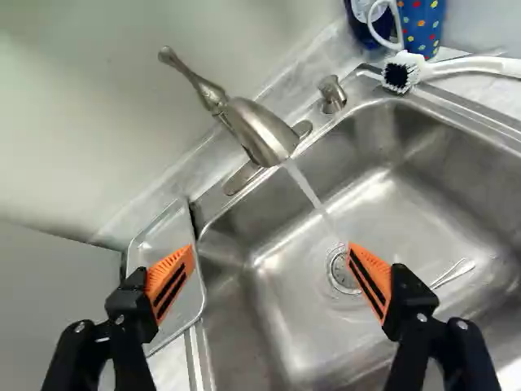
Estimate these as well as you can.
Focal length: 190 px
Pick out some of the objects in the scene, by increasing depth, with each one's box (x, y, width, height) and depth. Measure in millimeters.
metal faucet: [158, 46, 142, 122]; 196 mm
blue polka dot mug: [367, 0, 79, 59]; 309 mm
white dish brush: [383, 51, 138, 43]; 322 mm
dark blue bottle: [344, 0, 50, 50]; 362 mm
stainless steel sink: [192, 67, 329, 324]; 426 mm
metal sink drain strainer: [326, 245, 35, 50]; 480 mm
metal tray: [125, 198, 81, 158]; 527 mm

